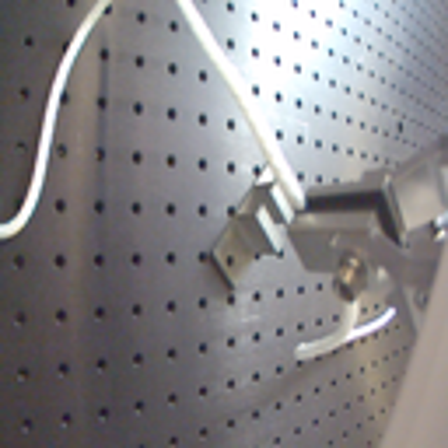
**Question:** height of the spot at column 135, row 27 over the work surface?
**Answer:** 0.0 inches.

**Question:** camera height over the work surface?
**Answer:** 8.7 inches.

